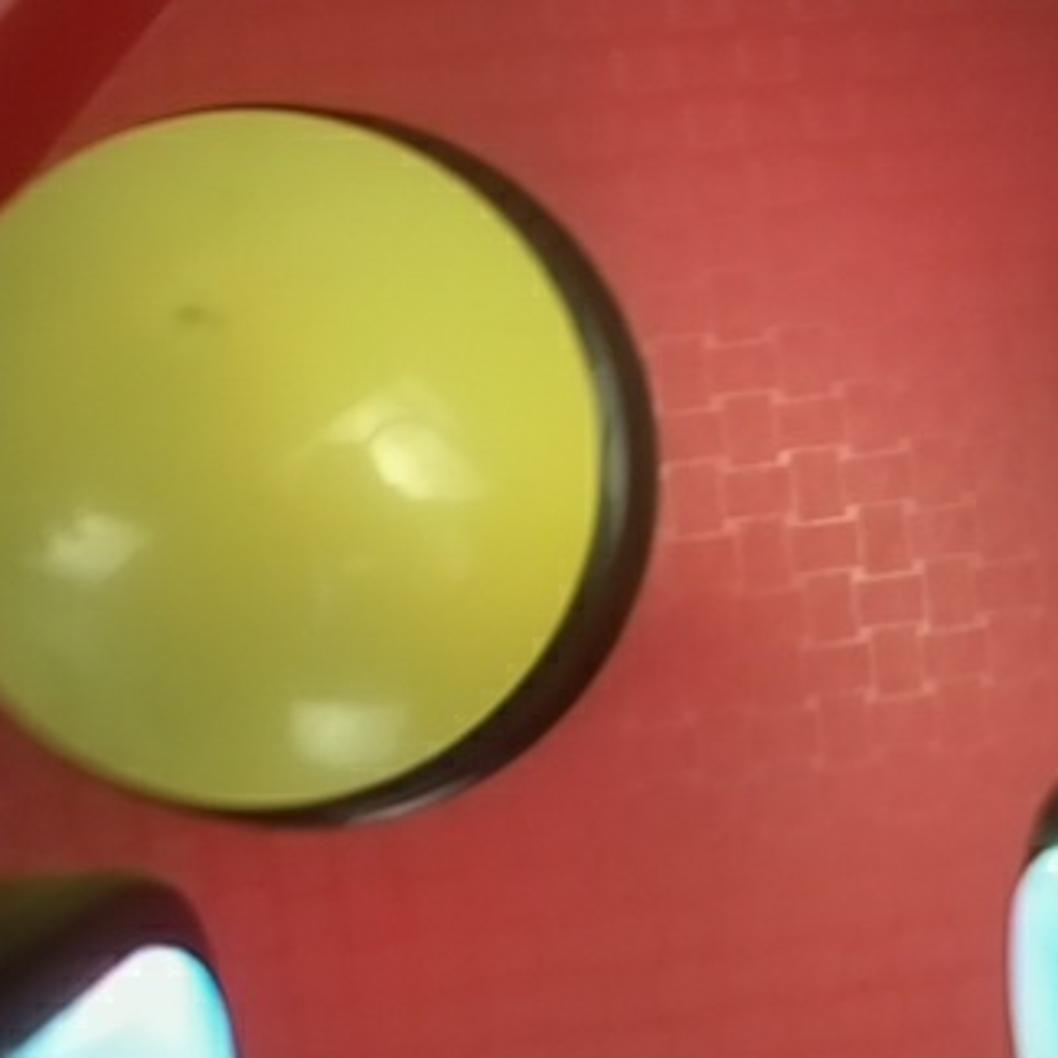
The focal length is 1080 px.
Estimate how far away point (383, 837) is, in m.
0.14
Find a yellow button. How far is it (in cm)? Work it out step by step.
Location: (253, 455)
Edges: (1, 210), (495, 704)
Span in the image = √((495 − 1)² + (704 − 210)²) = 699 px
True span ≈ 6.9 cm
Depth = focal length × true span / span in the image = 1080 × 6.9 / 699 = 10.7 cm
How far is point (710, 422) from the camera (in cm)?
14.5
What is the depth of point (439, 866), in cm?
14.1
